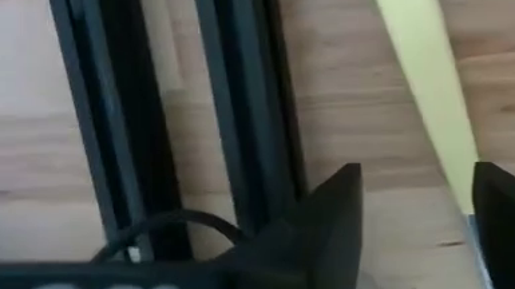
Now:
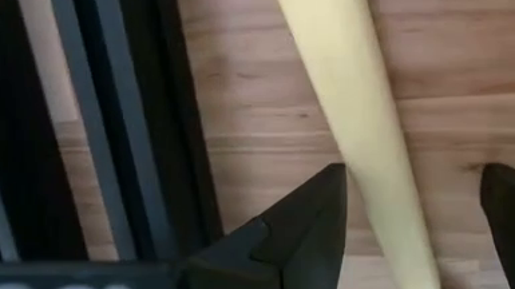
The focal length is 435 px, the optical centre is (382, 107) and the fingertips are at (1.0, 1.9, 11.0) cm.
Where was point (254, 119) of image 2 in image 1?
[335, 80]
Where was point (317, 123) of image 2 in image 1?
[388, 81]
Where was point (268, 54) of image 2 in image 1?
[348, 27]
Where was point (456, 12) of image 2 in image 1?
out of view
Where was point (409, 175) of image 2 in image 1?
[468, 124]
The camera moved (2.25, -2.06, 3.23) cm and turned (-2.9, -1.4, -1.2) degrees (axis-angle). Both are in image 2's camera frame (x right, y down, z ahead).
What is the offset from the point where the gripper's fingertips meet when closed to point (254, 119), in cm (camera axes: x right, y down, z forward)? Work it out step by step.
Match in image 1: (335, 80)
Lens distortion: small
With the camera's turn undone = (335, 80) rotated by (2.9, 1.4, 1.2) degrees = (346, 57)
Disparity in x = 346 - 254 = 92 px
Pixels from centre = 346 - 382 = -36 px
Depth = (focal length * move right - pixels from centre * move ahead) / disparity = (435 * 2.25 - (-36) * 3.23) / 92 = (978.75 - (-116.28)) / 92 = 1095.03 / 92 = 11.9 cm
Right of the camera = (x - centre x) * depth / focal length = (254 - 382) * 11.9 / 435 = -3.5 cm
Down from the camera = (y - centre y) * depth / focal length = (119 - 107) * 11.9 / 435 = 0.3 cm
From the fingertips = (right, down, depth) - fingertips = (-3.5, 0.3, 11.9) - (1.0, 1.9, 11.0) = (-4.5, -1.6, 0.9) cm
Between the fingers? maybe
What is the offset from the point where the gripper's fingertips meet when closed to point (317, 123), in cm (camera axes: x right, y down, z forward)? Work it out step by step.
Match in image 1: (388, 81)
Lens distortion: small
With the camera's turn undone = (388, 81) rotated by (2.9, 1.4, 1.2) degrees = (399, 59)
Disparity in x = 399 - 317 = 82 px
Pixels from centre = 399 - 382 = 17 px
Depth = (focal length * move right - pixels from centre * move ahead) / disparity = (435 * 2.25 - 17 * 3.23) / 82 = (978.75 - 54.91) / 82 = 923.84 / 82 = 11.3 cm
Right of the camera = (x - centre x) * depth / focal length = (317 - 382) * 11.3 / 435 = -1.7 cm
Down from the camera = (y - centre y) * depth / focal length = (123 - 107) * 11.3 / 435 = 0.4 cm
From the fingertips = (right, down, depth) - fingertips = (-1.7, 0.4, 11.3) - (1.0, 1.9, 11.0) = (-2.7, -1.5, 0.3) cm
Between the fingers? maybe
